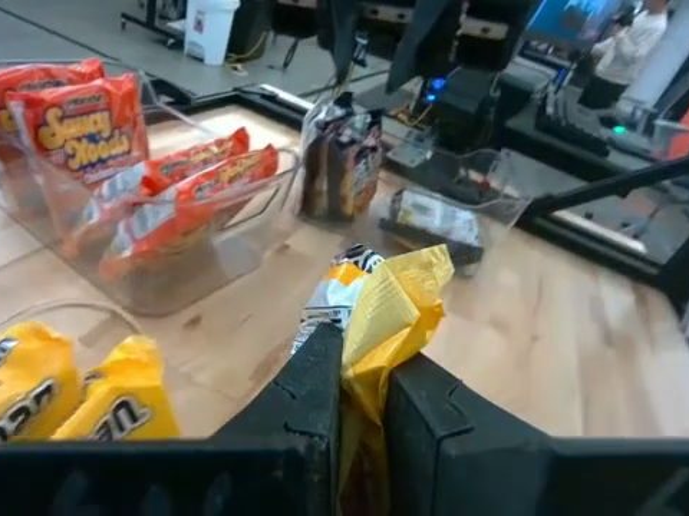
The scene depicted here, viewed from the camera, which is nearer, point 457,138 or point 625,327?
point 625,327

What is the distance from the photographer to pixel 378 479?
8.5 centimetres

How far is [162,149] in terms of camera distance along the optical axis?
557mm

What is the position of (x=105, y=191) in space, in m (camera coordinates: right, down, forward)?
(-0.182, -0.051, 0.340)

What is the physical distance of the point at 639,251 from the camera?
0.72 meters

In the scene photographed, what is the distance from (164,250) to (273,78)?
424.1 cm

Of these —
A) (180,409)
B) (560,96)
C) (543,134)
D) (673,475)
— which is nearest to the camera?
(673,475)

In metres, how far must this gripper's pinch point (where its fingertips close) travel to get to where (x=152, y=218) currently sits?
0.24

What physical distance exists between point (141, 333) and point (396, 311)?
0.28 m

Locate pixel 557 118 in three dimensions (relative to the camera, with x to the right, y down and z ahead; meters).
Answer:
(0.456, -0.301, 1.038)

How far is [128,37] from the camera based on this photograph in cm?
387.2

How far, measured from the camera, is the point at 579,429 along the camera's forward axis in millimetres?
391

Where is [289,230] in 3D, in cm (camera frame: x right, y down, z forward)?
(-6.0, -3.0, 49.9)

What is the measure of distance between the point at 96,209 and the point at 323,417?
0.32 metres

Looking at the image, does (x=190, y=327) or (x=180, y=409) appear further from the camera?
(x=190, y=327)

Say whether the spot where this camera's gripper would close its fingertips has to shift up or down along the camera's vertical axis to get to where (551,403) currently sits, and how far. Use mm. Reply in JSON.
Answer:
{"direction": "down", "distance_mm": 104}

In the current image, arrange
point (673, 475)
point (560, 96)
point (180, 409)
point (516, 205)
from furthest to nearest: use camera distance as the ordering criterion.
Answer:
point (560, 96)
point (516, 205)
point (180, 409)
point (673, 475)

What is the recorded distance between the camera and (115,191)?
33.3 cm

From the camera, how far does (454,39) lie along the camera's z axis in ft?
1.10

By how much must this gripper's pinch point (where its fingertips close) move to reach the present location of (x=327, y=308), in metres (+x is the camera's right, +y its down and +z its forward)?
(-0.006, -0.008, 0.002)

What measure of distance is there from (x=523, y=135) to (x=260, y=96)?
567mm

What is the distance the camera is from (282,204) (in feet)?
1.34

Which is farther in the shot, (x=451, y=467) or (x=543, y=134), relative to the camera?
(x=543, y=134)

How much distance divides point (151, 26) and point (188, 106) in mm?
4363

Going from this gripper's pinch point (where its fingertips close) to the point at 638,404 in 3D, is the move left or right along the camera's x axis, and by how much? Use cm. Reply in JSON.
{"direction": "right", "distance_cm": 26.7}

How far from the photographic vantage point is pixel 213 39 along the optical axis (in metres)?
4.01

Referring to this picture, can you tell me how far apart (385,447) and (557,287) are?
577 millimetres
